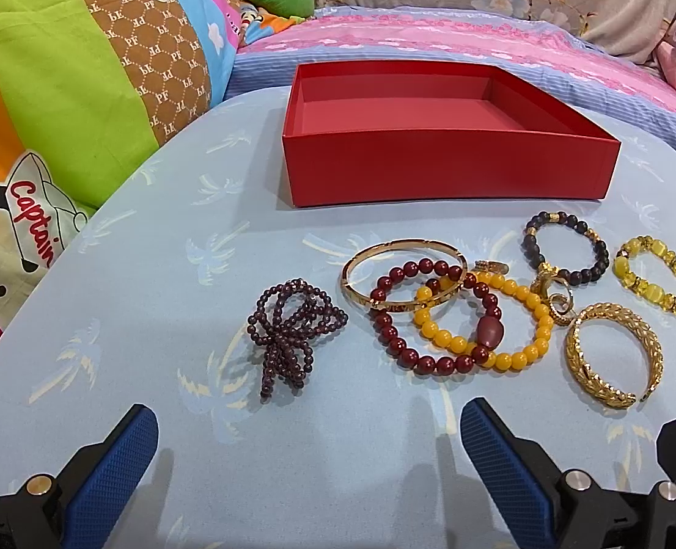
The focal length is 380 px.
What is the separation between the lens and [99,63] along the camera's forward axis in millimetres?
268

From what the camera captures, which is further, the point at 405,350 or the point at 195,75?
the point at 195,75

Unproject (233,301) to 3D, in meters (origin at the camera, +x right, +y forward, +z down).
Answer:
(-0.052, 0.183, 0.014)

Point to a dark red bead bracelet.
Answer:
(409, 358)

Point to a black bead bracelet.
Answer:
(532, 251)

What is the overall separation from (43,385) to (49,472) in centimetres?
5.2

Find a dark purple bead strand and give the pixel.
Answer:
(290, 334)

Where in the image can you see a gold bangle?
[355, 276]

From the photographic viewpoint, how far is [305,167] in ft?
0.715

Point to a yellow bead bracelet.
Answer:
[521, 357]

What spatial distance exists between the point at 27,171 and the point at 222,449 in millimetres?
294

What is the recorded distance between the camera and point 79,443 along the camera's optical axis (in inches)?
4.82

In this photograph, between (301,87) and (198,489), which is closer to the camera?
(198,489)

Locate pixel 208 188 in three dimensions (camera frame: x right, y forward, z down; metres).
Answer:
(-0.097, 0.269, -0.067)

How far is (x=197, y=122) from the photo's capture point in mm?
394

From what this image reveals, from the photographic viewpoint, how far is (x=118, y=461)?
77 millimetres

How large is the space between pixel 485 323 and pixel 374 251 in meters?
0.075

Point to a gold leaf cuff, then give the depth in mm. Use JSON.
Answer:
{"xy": [590, 374], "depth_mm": 133}

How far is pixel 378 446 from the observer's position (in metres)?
0.126

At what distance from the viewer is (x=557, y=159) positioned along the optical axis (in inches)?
8.46

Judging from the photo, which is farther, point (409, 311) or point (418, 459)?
point (409, 311)

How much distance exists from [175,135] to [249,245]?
0.797ft

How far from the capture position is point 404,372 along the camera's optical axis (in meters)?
0.150
